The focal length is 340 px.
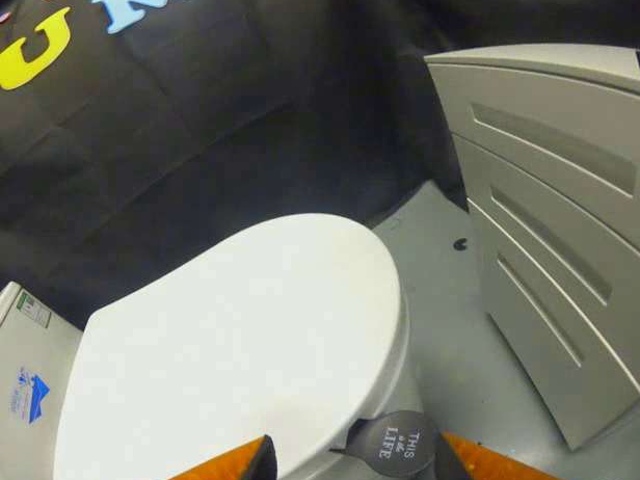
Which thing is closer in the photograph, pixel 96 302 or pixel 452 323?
pixel 452 323

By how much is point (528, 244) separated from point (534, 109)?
0.172m

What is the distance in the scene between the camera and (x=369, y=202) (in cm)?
119.5

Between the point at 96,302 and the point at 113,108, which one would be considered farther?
the point at 96,302

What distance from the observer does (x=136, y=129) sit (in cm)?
80.4

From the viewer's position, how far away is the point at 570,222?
0.713ft

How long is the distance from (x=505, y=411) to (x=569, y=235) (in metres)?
0.386

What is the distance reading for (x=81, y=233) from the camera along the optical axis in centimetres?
86.2

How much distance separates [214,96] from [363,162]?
537 mm

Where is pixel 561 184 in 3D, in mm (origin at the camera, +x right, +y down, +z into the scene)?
(180, -59, 211)

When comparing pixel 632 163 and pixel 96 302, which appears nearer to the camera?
pixel 632 163

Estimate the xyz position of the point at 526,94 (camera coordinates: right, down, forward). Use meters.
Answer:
(0.145, -0.136, 0.200)

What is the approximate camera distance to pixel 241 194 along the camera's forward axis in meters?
1.009

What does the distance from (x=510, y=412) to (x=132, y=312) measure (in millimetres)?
594

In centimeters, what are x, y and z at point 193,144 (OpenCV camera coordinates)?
(-35.5, -31.8, 88.5)

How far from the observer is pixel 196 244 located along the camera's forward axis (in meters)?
1.029

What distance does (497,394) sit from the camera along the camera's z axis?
0.450 metres

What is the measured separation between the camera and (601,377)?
20.8cm

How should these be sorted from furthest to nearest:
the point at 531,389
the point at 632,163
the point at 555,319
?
the point at 531,389, the point at 555,319, the point at 632,163

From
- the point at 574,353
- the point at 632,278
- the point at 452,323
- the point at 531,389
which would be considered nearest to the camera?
the point at 632,278

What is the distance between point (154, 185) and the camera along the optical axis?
894 mm

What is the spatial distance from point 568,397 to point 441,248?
0.551 m

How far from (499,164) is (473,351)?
0.404 meters
